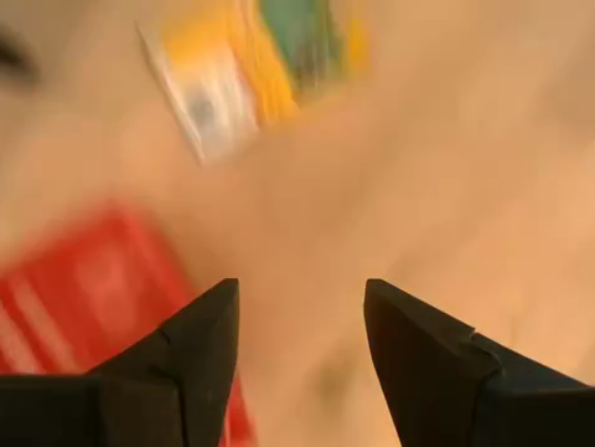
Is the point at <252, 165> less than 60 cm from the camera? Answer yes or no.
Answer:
yes
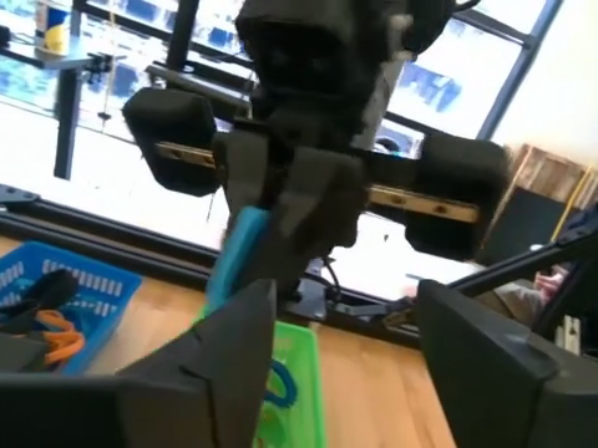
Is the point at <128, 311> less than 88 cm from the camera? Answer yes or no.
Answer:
yes
